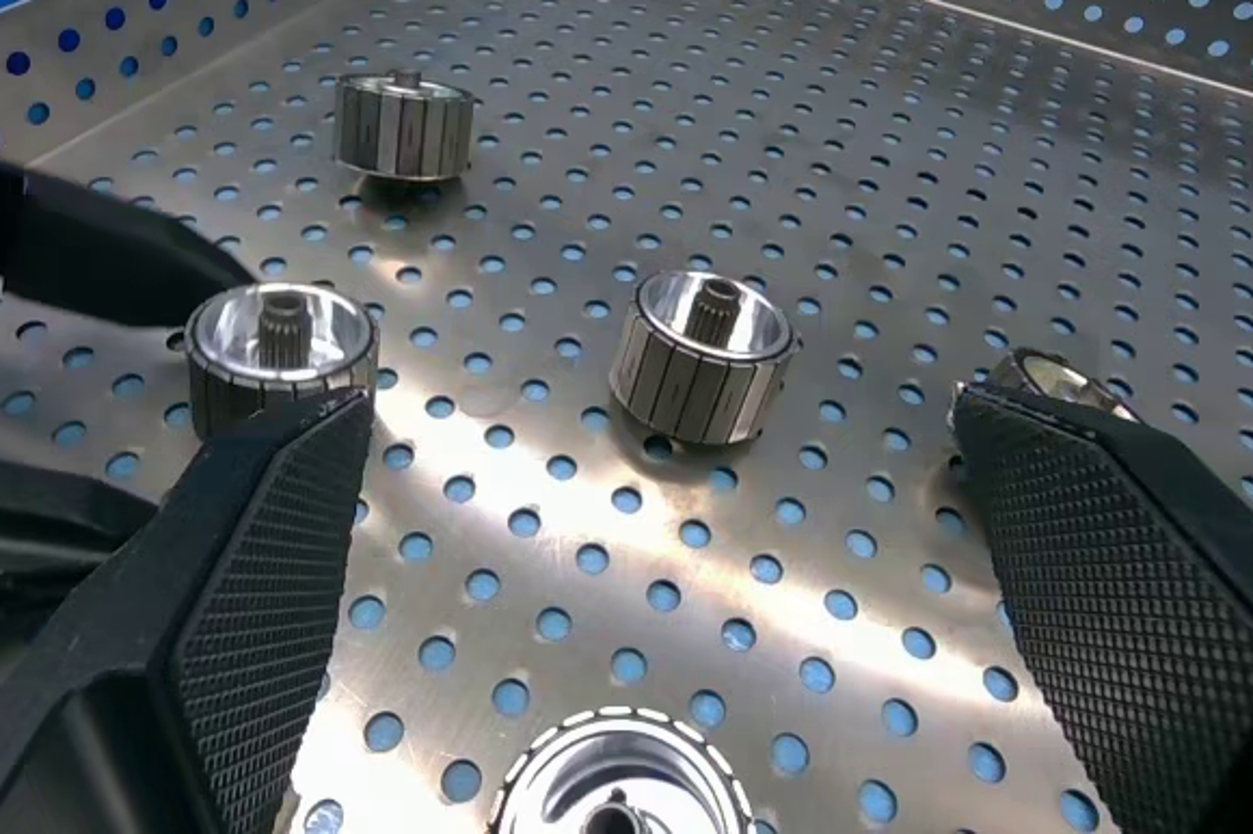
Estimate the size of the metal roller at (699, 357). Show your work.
True size ≈ 3.9 cm
Endpoints: (624, 325), (779, 391)
Apparent size = sqrt((779 - 624)^2 + (391 - 325)^2) = 168 px
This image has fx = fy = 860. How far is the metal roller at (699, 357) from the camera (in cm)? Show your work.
Distance from the camera = focal length * true size / apparent size = 860 * 3.9 / 168 = 20.0 cm
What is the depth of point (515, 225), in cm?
26.5
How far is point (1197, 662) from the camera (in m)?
0.065
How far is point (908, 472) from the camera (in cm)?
21.0
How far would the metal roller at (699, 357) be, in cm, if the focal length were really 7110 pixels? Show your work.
Distance from the camera = focal length * true size / apparent size = 7110 * 3.9 / 168 = 165.1 cm
